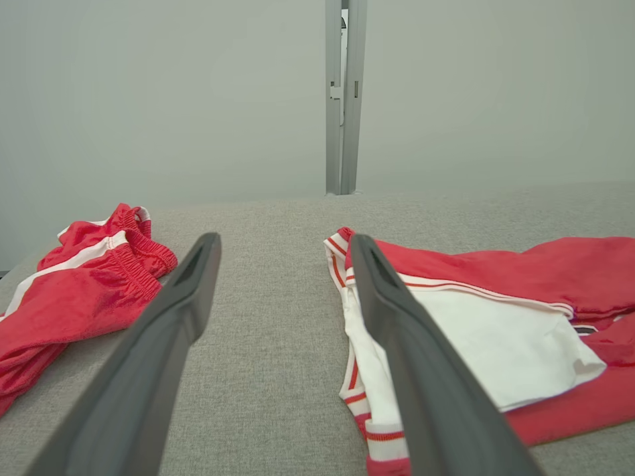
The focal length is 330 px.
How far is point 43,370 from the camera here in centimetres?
22.4

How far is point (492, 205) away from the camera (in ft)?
1.54

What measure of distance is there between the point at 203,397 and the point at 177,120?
655mm

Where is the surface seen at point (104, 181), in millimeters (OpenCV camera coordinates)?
(-530, -141, 743)

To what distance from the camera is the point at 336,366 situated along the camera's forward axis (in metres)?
0.25

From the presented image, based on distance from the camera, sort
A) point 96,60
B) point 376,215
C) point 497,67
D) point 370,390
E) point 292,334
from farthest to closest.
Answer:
1. point 497,67
2. point 96,60
3. point 376,215
4. point 292,334
5. point 370,390

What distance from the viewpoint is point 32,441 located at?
0.19m

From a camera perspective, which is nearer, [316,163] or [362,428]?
[362,428]

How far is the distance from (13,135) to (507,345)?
0.99 meters

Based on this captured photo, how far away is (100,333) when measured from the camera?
0.24 metres

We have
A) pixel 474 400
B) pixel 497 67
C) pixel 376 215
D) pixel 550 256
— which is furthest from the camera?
pixel 497 67

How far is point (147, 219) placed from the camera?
0.36 metres

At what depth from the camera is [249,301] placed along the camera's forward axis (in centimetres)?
29.8

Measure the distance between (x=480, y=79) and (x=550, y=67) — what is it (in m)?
0.16

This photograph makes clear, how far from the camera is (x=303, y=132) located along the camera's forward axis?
2.483 feet

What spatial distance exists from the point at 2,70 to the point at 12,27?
96 millimetres

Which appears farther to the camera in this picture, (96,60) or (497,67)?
(497,67)

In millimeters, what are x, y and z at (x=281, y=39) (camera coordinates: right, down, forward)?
(-73, -413, 653)

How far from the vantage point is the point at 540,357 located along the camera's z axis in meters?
0.22

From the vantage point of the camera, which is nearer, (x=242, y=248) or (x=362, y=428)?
(x=362, y=428)

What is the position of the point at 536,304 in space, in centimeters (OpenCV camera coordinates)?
(15.2, 4.6, 24.6)

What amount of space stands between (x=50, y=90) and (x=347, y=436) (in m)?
0.86

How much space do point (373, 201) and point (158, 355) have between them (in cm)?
44.4
